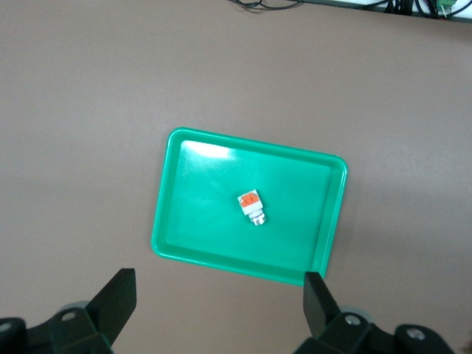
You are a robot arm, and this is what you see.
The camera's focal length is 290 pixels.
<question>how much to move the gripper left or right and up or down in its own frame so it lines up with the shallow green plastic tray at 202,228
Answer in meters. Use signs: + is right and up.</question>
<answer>-0.061, -0.068</answer>
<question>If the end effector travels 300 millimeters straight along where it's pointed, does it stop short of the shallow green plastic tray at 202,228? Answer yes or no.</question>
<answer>Yes</answer>
